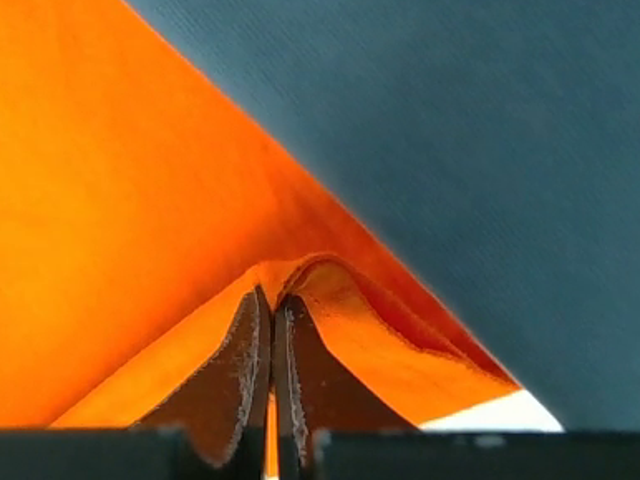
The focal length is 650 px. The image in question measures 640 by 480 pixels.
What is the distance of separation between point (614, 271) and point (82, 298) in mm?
222

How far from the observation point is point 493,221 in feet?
0.264

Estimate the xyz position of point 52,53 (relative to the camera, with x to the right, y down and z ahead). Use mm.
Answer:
(-95, -66, 222)

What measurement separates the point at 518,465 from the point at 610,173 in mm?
49

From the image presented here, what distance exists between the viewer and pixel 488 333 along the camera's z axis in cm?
8.9

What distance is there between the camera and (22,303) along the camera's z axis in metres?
0.274

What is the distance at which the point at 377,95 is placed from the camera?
0.078 metres

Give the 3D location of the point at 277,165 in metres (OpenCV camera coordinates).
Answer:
(-0.013, -0.023, 0.200)

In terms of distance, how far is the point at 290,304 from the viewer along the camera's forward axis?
5.29 inches

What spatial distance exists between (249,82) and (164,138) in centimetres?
13.7

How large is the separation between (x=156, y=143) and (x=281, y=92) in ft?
0.468

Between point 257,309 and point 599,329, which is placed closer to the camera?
point 599,329

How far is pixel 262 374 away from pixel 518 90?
0.055 meters

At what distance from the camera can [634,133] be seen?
0.236ft

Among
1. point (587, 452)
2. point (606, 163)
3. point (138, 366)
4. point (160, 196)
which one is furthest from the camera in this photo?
point (138, 366)

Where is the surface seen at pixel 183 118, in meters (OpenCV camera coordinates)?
(-0.045, -0.040, 0.209)

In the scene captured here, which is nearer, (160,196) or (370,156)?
(370,156)

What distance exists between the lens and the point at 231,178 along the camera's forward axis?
0.683 ft

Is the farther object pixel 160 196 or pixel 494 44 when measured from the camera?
pixel 160 196

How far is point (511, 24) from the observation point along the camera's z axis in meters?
0.072

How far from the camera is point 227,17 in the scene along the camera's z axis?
3.22 inches

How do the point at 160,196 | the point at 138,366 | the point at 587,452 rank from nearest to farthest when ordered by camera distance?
the point at 587,452
the point at 160,196
the point at 138,366
